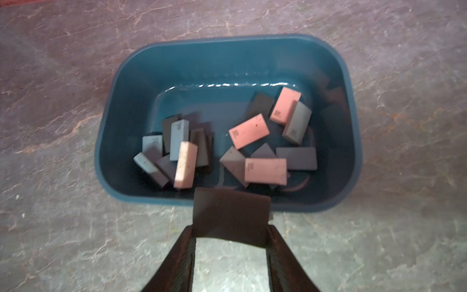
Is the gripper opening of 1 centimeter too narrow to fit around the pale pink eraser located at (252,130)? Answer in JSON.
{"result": true}
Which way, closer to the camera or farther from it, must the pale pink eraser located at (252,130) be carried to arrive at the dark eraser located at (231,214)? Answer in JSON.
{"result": "closer"}
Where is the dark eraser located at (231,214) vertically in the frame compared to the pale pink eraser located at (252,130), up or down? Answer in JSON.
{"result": "down"}
